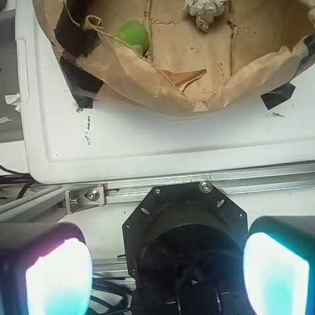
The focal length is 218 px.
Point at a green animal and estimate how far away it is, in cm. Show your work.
Position in the image: (133, 31)
Edge pixels: (122, 25), (148, 44)
Size in pixels = √((148 - 122)² + (44 - 25)²) = 32 px
Real size ≈ 3.6 cm
Distance from the camera = focal length · real size / size in pixels = 218 · 3.6 / 32 = 24.5 cm
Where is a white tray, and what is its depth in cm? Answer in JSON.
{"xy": [175, 144], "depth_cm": 28.4}
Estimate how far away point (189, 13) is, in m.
0.263
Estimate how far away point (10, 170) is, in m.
0.307
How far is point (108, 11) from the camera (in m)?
0.265
